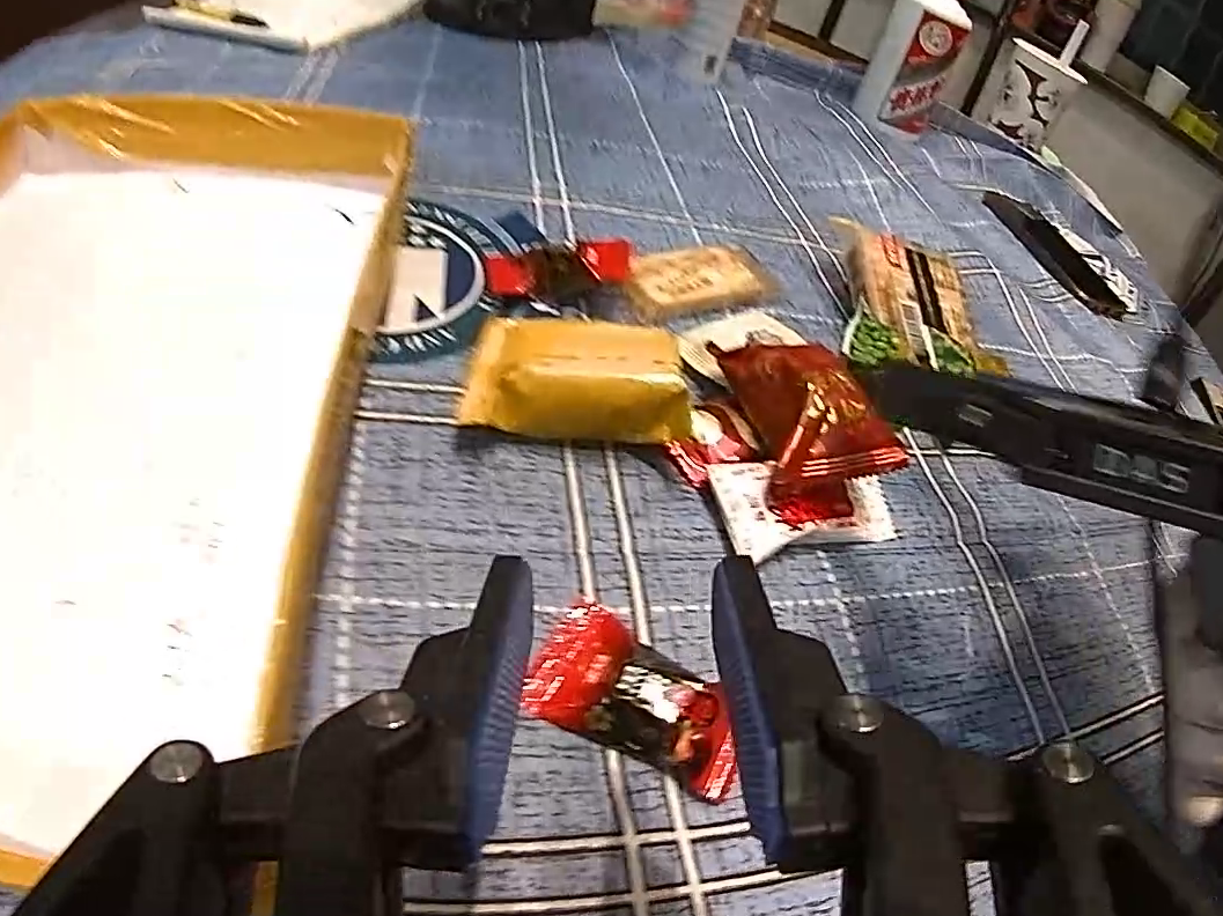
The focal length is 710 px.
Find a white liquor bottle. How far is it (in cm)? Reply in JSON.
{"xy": [919, 59], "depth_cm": 55.8}
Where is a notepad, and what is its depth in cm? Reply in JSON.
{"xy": [289, 2], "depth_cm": 49.2}
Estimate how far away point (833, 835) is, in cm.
6.6
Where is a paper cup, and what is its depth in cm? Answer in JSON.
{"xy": [1034, 96], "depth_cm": 59.9}
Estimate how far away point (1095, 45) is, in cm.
121.1
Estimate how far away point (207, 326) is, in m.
0.235
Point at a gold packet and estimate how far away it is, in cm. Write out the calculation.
Pixel: (574, 378)
Edge pixels: (465, 377), (685, 384)
Apparent size = √((685 - 465)² + (384 - 377)²) = 220 px
Actual size ≈ 7.3 cm
Depth = focal length × actual size / apparent size = 710 × 7.3 / 220 = 23.6 cm
